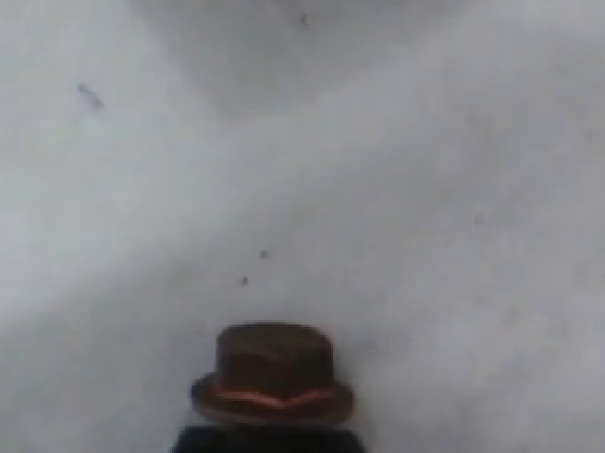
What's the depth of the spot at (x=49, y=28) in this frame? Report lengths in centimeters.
11.2
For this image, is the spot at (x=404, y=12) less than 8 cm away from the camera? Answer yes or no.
No
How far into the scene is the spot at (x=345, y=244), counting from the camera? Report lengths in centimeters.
12.1
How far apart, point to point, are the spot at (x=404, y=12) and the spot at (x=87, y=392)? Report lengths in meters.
0.064
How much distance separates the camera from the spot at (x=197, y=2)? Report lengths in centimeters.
11.5
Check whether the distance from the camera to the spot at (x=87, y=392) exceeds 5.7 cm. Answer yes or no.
Yes
